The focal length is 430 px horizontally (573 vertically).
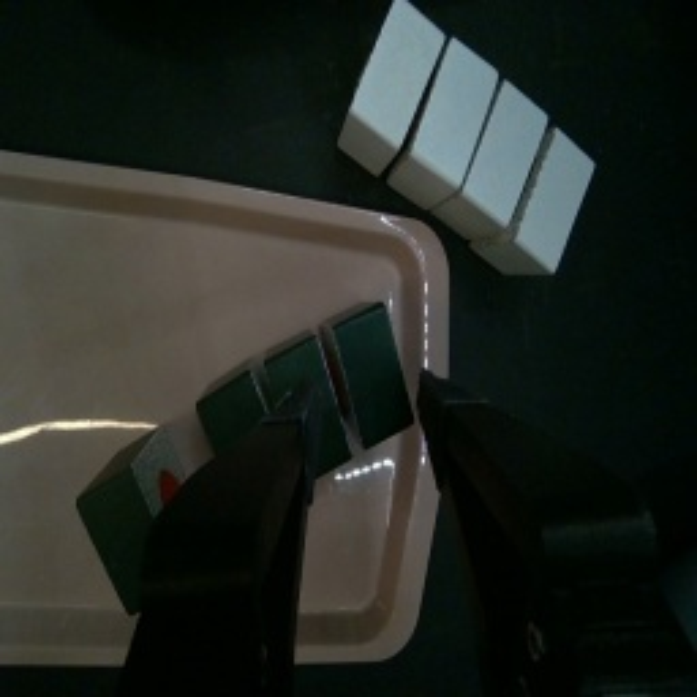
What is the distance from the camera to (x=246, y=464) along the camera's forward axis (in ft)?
0.30

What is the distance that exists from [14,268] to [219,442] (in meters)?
0.09

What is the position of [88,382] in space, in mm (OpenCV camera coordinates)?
(-96, 10, 156)

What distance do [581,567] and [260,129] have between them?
5.79 inches

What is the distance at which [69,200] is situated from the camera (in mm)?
150

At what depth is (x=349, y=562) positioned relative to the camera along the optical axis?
0.18m

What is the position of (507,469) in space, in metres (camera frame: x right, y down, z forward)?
(0.032, 0.019, 0.086)

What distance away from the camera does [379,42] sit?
0.13 metres

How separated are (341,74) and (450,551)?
15.5cm

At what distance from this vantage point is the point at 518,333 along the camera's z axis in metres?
0.18

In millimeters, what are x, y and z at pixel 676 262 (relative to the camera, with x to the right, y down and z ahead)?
(152, -29, 197)

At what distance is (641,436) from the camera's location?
19.8 cm

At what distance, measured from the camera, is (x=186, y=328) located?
160mm

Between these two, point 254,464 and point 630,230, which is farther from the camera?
point 630,230

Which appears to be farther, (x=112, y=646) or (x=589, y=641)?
(x=112, y=646)

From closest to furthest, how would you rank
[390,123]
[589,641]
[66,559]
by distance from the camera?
[589,641], [390,123], [66,559]

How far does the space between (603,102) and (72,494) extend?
0.814ft

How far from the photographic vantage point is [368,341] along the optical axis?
143 millimetres

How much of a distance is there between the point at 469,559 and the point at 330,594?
8.6 centimetres

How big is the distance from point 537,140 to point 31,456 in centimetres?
19.9

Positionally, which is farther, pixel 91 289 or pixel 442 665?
pixel 442 665

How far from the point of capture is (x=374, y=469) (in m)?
0.18

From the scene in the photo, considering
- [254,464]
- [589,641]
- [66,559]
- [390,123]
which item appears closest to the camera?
[589,641]
